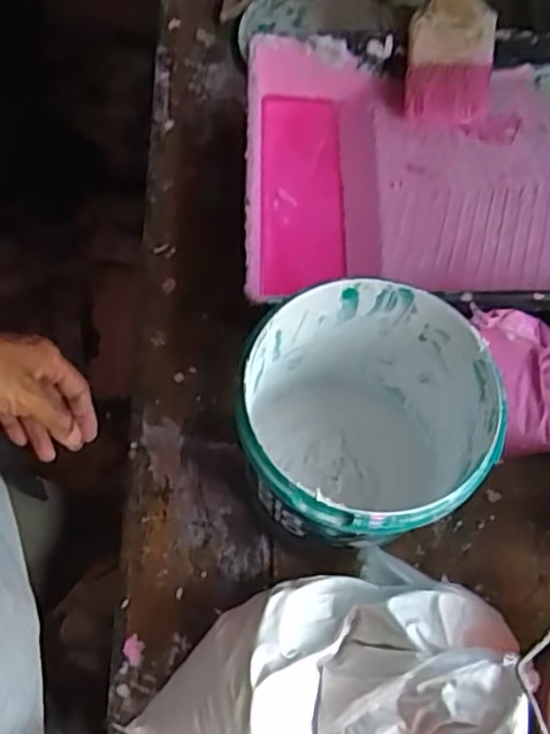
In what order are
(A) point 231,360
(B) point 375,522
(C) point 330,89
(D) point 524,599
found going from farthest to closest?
1. (C) point 330,89
2. (A) point 231,360
3. (D) point 524,599
4. (B) point 375,522

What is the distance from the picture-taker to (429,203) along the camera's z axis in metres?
0.675

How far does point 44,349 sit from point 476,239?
38.4cm

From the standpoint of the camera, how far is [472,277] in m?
0.639

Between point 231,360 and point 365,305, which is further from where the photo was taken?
point 231,360

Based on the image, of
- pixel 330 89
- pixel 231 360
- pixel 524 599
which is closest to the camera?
pixel 524 599

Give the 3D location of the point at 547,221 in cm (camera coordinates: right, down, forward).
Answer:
(24.0, -12.5, 66.0)

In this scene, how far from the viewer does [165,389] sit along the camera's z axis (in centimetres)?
62.9

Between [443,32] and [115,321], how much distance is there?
0.935m

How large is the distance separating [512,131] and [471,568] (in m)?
0.412

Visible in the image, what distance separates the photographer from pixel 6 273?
1.589m

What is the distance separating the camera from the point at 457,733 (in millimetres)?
384

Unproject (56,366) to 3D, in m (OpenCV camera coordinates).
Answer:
(-0.156, 0.001, 0.516)

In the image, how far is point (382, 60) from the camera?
728 mm

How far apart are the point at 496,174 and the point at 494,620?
410mm

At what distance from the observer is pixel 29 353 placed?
488 millimetres

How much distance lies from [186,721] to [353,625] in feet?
0.425

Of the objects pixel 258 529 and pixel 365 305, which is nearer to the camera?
pixel 365 305

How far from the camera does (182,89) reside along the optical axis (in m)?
0.784

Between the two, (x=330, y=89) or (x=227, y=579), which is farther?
(x=330, y=89)

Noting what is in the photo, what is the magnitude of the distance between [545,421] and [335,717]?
0.305 m

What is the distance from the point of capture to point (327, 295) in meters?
0.490

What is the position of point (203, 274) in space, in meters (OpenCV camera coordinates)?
(-0.066, -0.082, 0.677)
